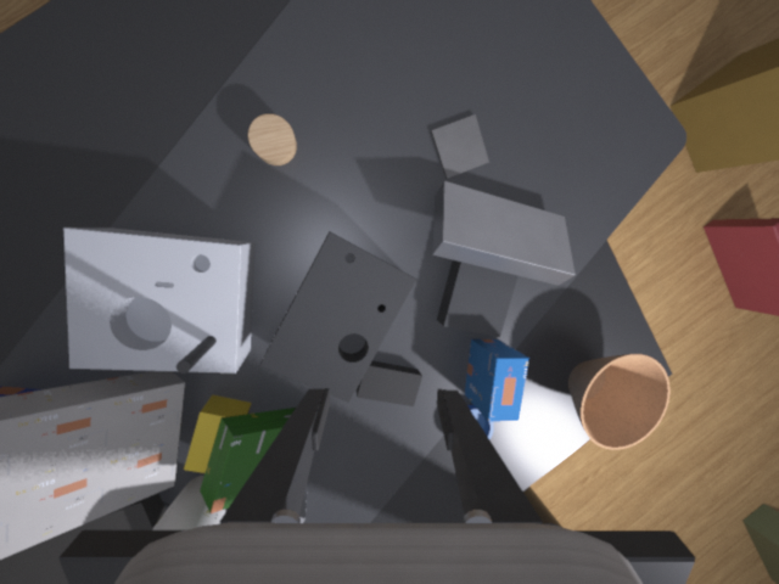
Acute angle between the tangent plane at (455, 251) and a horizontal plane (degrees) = 53
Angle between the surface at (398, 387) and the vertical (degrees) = 90
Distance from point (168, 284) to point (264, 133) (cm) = 14.5
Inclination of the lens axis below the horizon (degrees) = 75
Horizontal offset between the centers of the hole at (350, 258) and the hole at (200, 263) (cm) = 11.5
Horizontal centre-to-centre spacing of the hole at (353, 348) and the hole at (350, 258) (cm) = 7.9
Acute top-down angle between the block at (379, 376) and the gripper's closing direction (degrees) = 14
